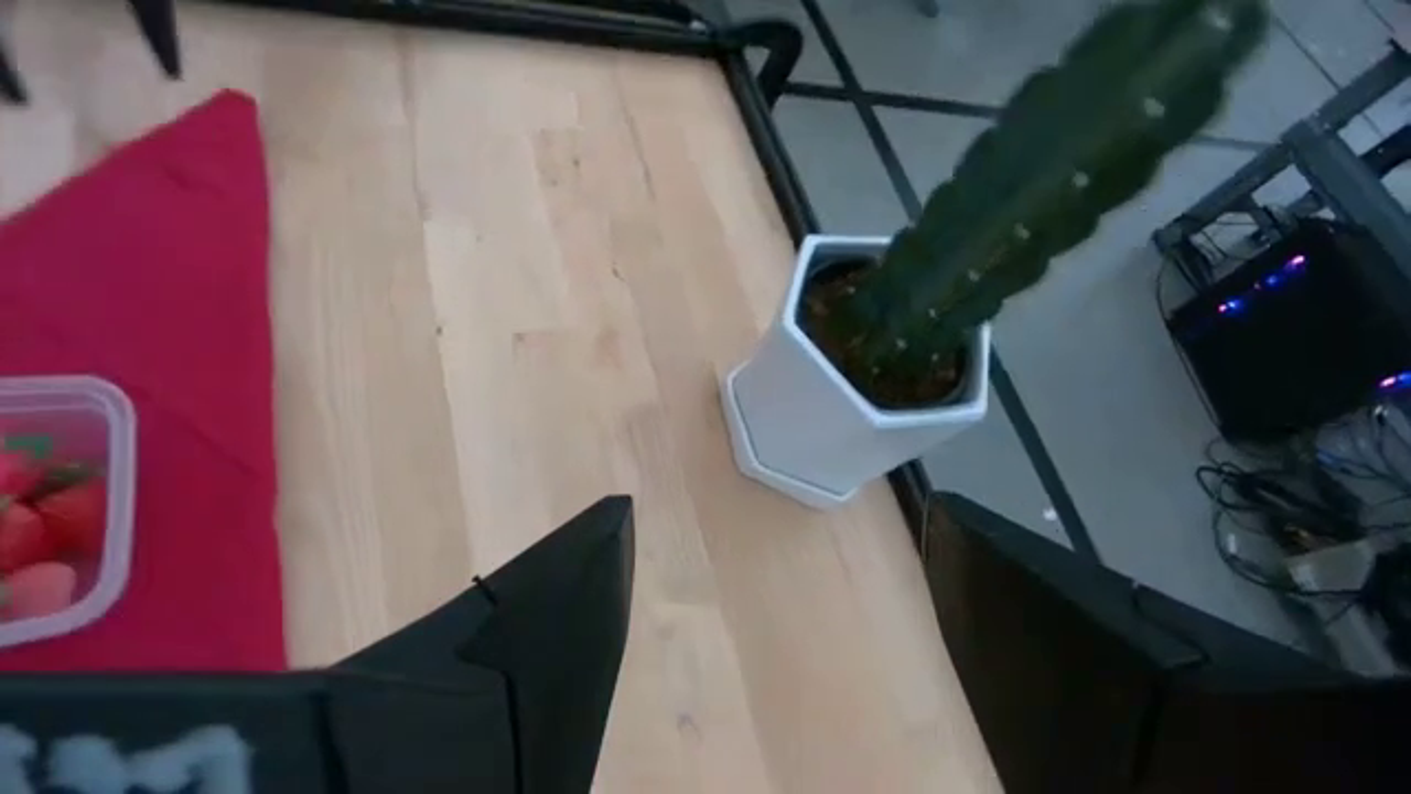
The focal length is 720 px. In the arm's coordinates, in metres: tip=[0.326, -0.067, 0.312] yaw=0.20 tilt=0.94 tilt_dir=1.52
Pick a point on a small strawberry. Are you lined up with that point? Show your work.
Small strawberry: at (71, 510)
Spot straight below the gripper: (529, 737)
Error right in the picture ≈ -0.224 m
Error up in the picture ≈ 0.083 m
Picture right, in the arm's axes = (cos(yaw), sin(yaw)) = (cos(0.20), sin(0.20)) = (0.980, 0.199)
Picture up, in the arm's axes = (-sin(yaw), cos(yaw)) = (-0.199, 0.980)
Move = error right * picture right + error up * picture up = -0.224 * (0.980, 0.199) + 0.083 * (-0.199, 0.980) = (-0.236, 0.037) m
Goal = tip + move = (0.326, -0.067) + (-0.236, 0.037) = (0.090, -0.030) m
Distance to move = sqrt((-0.236)^2 + 0.037^2) = 0.239 m
Lined up (within 0.02 m)? 0.239 >= 0.02, so no
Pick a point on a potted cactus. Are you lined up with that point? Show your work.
Potted cactus: at (854, 389)
Spot straight below the gripper: (529, 737)
Error right in the picture ≈ 0.135 m
Error up in the picture ≈ 0.164 m
Picture right, in the arm's axes = (cos(yaw), sin(yaw)) = (cos(0.20), sin(0.20)) = (0.980, 0.199)
Picture up, in the arm's axes = (-sin(yaw), cos(yaw)) = (-0.199, 0.980)
Move = error right * picture right + error up * picture up = 0.135 * (0.980, 0.199) + 0.164 * (-0.199, 0.980) = (0.100, 0.188) m
Goal = tip + move = (0.326, -0.067) + (0.100, 0.188) = (0.426, 0.121) m
Distance to move = sqrt(0.100^2 + 0.188^2) = 0.213 m
Lined up (within 0.02 m)? 0.213 >= 0.02, so no
